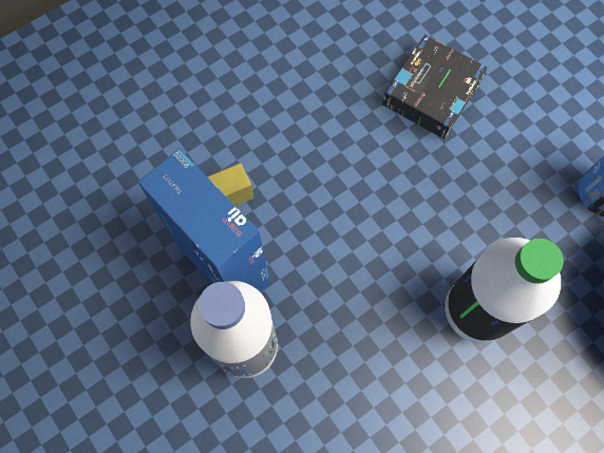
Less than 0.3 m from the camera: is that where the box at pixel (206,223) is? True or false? false
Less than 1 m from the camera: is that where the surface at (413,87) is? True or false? true
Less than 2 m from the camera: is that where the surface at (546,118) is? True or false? true
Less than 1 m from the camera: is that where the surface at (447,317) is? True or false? true
